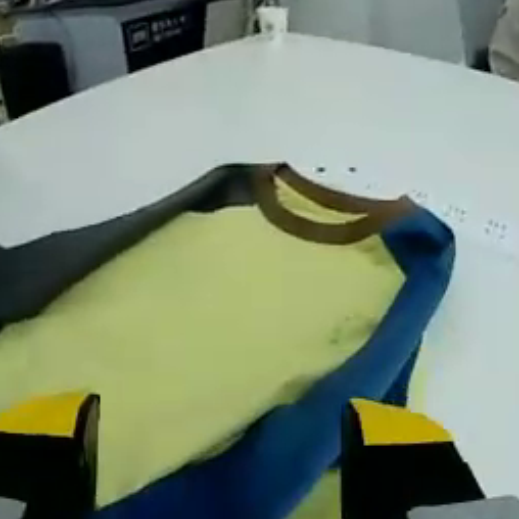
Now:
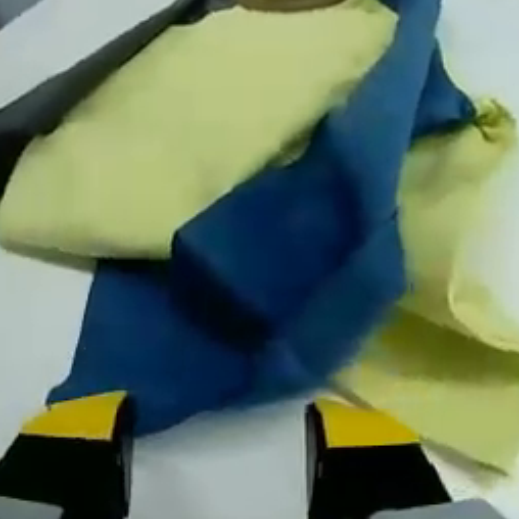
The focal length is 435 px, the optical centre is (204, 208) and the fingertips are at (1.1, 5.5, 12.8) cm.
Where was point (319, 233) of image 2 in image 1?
out of view
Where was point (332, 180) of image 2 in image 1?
[225, 507]
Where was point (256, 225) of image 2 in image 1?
out of view
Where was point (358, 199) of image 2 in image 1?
out of view
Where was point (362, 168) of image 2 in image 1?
[258, 499]
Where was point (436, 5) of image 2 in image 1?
[441, 290]
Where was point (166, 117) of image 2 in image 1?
[138, 345]
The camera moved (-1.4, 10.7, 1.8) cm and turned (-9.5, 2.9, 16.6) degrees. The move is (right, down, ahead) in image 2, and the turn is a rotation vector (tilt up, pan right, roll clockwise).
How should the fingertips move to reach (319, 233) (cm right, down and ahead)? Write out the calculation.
In image 1: out of view, so can't triangulate
Depth ≈ 14.2 cm
Right of the camera ≈ 3.9 cm
Down from the camera ≈ 0.9 cm
Offset = (right, down, depth) - fingertips = (3.9, 0.9, 14.2) - (1.1, 5.5, 12.8) = (2.8, -4.6, 1.4) cm
Between the fingers? no
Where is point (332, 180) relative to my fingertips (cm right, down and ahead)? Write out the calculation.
In image 1: (225, 507)
Lens distortion: too large to triangulate
Depth ≈ 15.2 cm
Right of the camera = (x - centre x) · depth / focal length = (332 - 204) · 15.2 / 435 = 4.5 cm
Down from the camera = (y - centre y) · depth / focal length = (180 - 208) · 15.2 / 435 = -1.0 cm
Offset = (right, down, depth) - fingertips = (4.5, -1.0, 15.2) - (1.1, 5.5, 12.8) = (3.4, -6.5, 2.4) cm
Between the fingers? no
